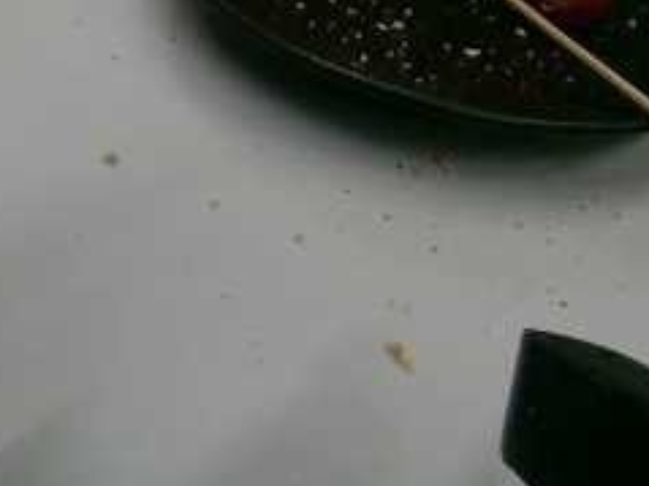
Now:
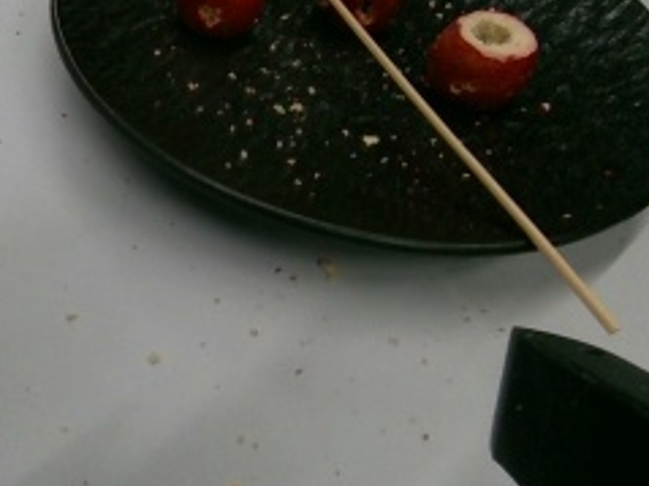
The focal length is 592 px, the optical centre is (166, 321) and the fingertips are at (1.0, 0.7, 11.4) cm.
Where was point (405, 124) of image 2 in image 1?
[501, 40]
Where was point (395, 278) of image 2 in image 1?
[509, 172]
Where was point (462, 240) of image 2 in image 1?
[586, 120]
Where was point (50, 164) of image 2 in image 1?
[168, 77]
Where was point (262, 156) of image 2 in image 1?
[376, 62]
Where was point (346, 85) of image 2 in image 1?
[437, 9]
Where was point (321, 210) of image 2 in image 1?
[449, 99]
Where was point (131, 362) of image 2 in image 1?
[278, 242]
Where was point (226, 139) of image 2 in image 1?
[342, 47]
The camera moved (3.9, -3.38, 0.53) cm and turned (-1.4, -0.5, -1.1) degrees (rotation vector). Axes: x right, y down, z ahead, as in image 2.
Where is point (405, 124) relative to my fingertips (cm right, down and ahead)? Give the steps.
In image 1: (501, 40)
Lens distortion: small
Corrected for the turn = (501, 40) rotated by (1.4, 0.5, 1.1) degrees = (517, 27)
Disparity in x = 517 − 405 = 112 px
Pixels from centre = 517 − 166 = 351 px
Depth = (focal length × move right − pixels from centre × move ahead) / disparity = (592 × 3.9 − 351 × 0.53) / 112 = (2308.8 − 186.03) / 112 = 2122.77 / 112 = 19.0 cm
Right of the camera = (x − centre x) × depth / focal length = (405 − 166) × 19.0 / 592 = 7.7 cm
Down from the camera = (y − centre y) × depth / focal length = (124 − 321) × 19.0 / 592 = -6.3 cm
Offset = (right, down, depth) − fingertips = (7.7, -6.3, 19.0) − (1.0, 0.7, 11.4) = (6.7, -7.0, 7.6) cm
Is that point where the fingertips would close? no
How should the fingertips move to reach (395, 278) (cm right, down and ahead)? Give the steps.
In image 1: (509, 172)
Lens distortion: small
Corrected for the turn = (509, 172) rotated by (1.4, 0.5, 1.1) degrees = (521, 162)
Disparity in x = 521 − 395 = 126 px
Pixels from centre = 521 − 166 = 355 px
Depth = (focal length × move right − pixels from centre × move ahead) / disparity = (592 × 3.9 − 355 × 0.53) / 126 = (2308.8 − 188.15) / 126 = 2120.65 / 126 = 16.8 cm
Right of the camera = (x − centre x) × depth / focal length = (395 − 166) × 16.8 / 592 = 6.5 cm
Down from the camera = (y − centre y) × depth / focal length = (278 − 321) × 16.8 / 592 = -1.2 cm
Offset = (right, down, depth) − fingertips = (6.5, -1.2, 16.8) − (1.0, 0.7, 11.4) = (5.5, -1.9, 5.4) cm
Is that point where the fingertips would close? no
